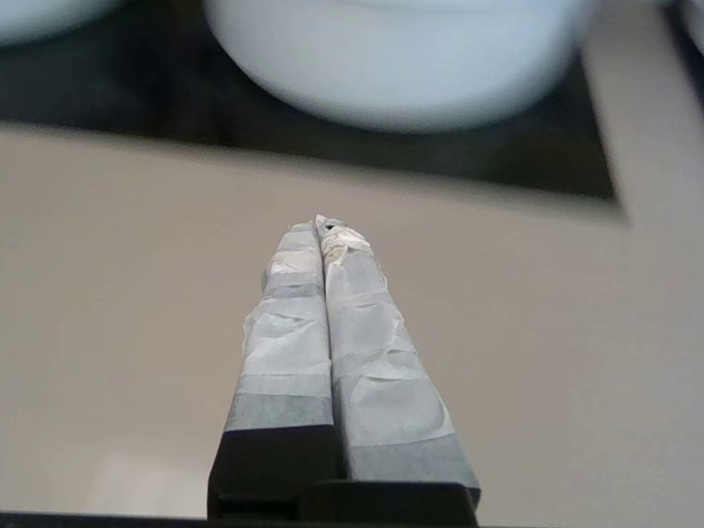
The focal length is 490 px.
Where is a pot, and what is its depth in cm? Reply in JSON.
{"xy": [398, 57], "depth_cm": 33.6}
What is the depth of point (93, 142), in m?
0.390
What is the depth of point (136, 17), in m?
0.487
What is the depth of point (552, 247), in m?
0.319
